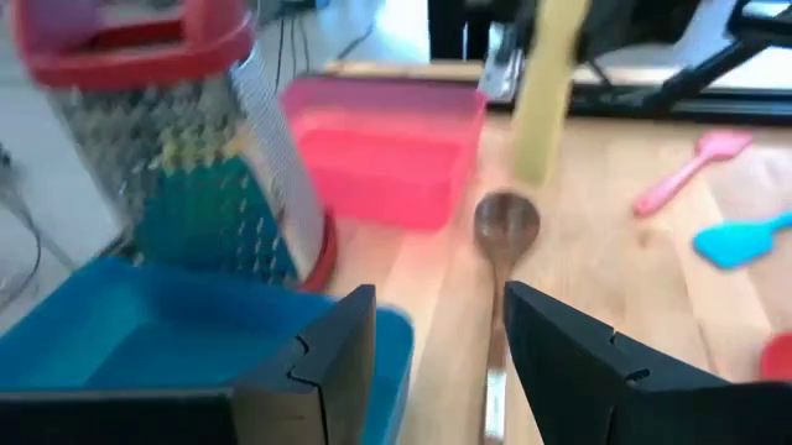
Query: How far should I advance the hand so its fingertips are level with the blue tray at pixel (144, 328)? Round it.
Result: 0.17 metres
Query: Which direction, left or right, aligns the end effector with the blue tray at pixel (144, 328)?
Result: left
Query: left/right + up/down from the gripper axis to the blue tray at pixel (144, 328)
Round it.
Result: 0.22 metres to the left, 0.13 metres down
